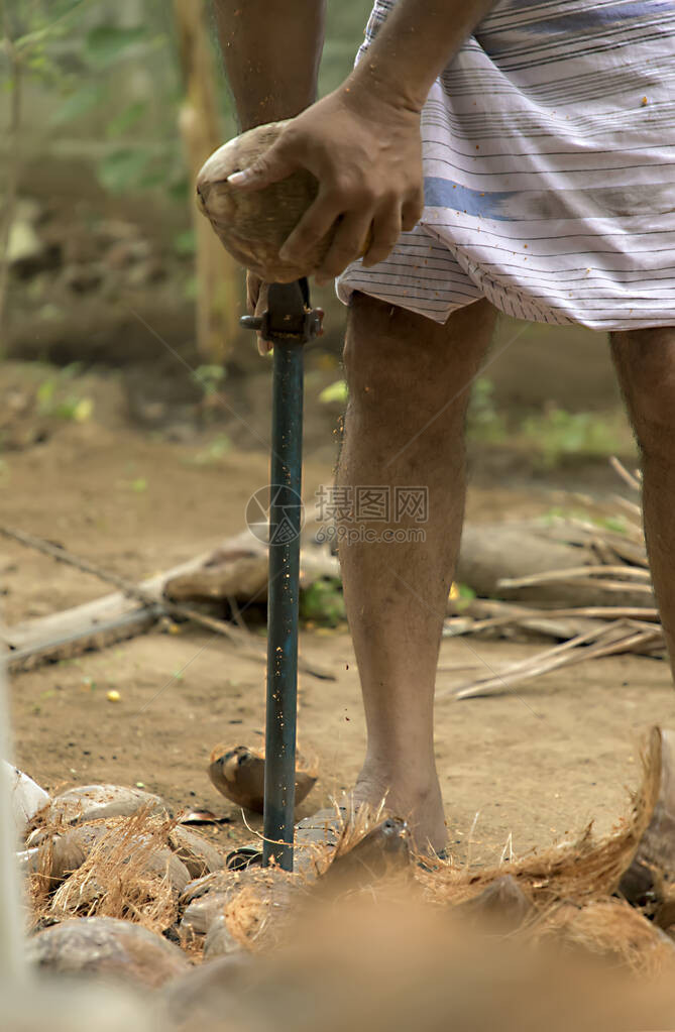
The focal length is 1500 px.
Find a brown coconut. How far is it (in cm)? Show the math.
Location: (257, 208)
Edges: (228, 141), (293, 279)
Size in pixels = √((293 - 228)² + (279 - 141)²) = 153 px
Actual size ≈ 13.8 cm
Depth = focal length × actual size / size in pixels = 1500 × 13.8 / 153 = 135.3 cm
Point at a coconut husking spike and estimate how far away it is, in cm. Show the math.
Location: (283, 551)
Edges: (278, 865), (287, 282)
Size in pixels = √((287 - 278)² + (865 - 282)²) = 583 px
Actual size ≈ 58.5 cm
Depth = focal length × actual size / size in pixels = 1500 × 58.5 / 583 = 150.5 cm
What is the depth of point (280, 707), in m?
1.520
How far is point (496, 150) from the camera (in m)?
1.599
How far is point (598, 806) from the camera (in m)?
1.860
